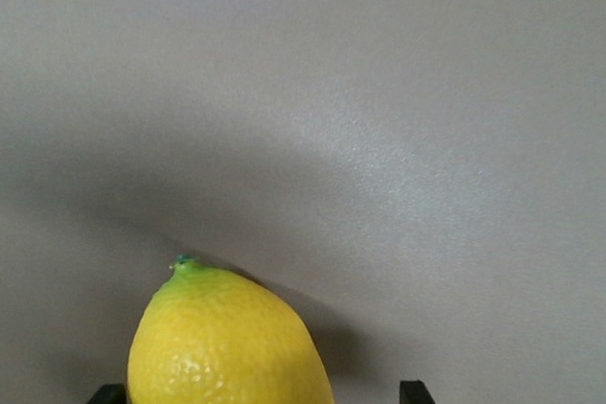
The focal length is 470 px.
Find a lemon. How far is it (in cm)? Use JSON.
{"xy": [232, 401], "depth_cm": 12.8}
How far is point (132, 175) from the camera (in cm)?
17.5
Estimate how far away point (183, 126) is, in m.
0.174
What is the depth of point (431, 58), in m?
0.175
